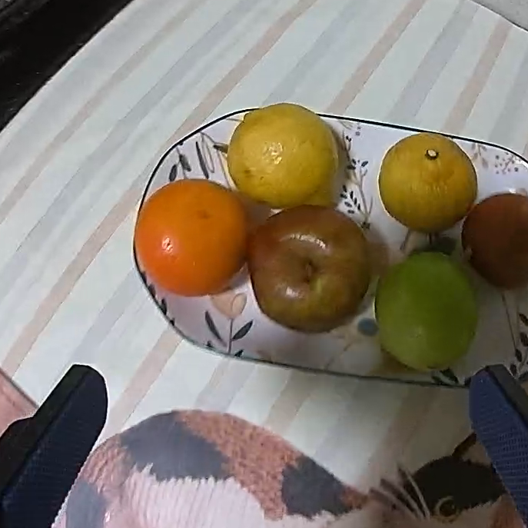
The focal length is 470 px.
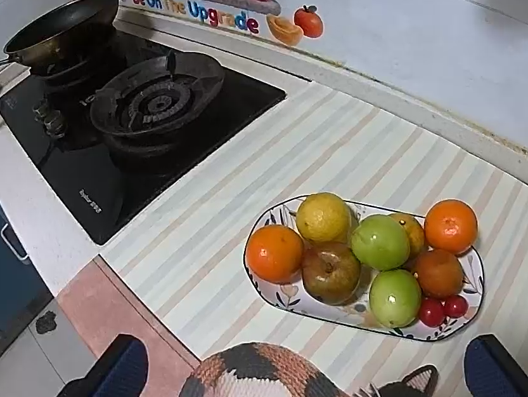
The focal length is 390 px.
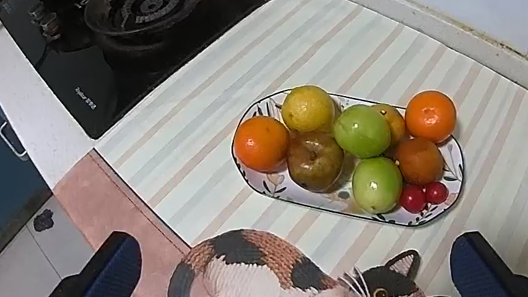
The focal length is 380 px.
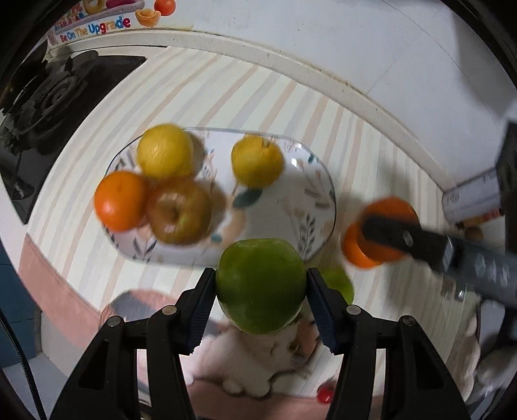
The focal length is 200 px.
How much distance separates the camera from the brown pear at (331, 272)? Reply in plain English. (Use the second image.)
The depth of the brown pear at (331, 272) is 38.7cm.
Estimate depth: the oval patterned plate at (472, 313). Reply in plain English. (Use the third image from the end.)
The oval patterned plate at (472, 313) appears at a camera distance of 38.8cm.
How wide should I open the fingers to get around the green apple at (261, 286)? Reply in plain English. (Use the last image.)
Width-wise, the green apple at (261, 286) comes in at 5.0cm.
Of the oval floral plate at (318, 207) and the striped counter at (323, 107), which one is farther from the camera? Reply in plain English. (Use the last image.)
Seen from the camera, of the striped counter at (323, 107) and the oval floral plate at (318, 207) the further one is the striped counter.
